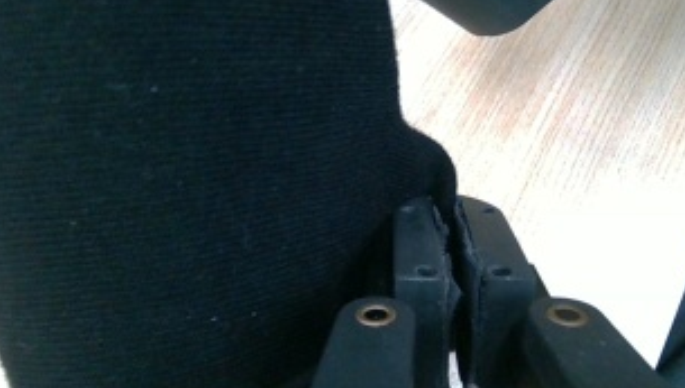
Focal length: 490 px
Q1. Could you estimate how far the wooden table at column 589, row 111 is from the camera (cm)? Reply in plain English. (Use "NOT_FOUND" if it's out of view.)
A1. I'd estimate 13.1 cm.

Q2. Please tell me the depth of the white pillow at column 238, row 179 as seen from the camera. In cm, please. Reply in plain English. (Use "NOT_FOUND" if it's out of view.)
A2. NOT_FOUND

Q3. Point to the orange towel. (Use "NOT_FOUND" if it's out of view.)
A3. NOT_FOUND

